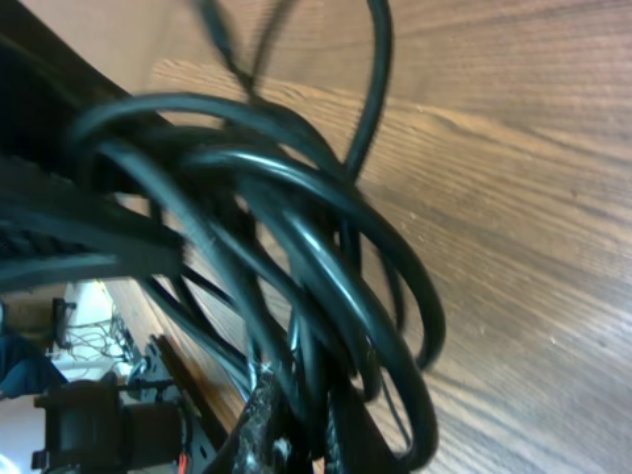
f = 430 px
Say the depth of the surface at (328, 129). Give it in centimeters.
41.8 centimeters
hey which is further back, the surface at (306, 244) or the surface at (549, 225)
The surface at (549, 225)
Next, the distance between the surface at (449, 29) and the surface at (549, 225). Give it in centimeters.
18.0 centimeters
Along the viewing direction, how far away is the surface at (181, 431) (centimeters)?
44.1 centimeters
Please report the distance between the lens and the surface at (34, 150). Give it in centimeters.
11.2 centimeters
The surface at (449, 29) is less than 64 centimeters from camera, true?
Yes
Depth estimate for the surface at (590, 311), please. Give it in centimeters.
23.3 centimeters
